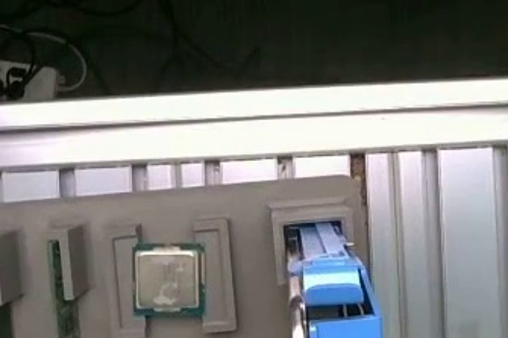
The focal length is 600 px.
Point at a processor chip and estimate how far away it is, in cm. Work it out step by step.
Location: (169, 272)
Edge pixels: (134, 280), (202, 280)
Apparent size = 202 − 134 = 68 px
Physical size ≈ 3.5 cm
Distance from the camera = focal length × physical size ÷ apparent size = 600 × 3.5 ÷ 68 = 30.9 cm
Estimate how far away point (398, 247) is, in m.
0.331
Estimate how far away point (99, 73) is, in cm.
113.3
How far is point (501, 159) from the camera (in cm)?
33.2
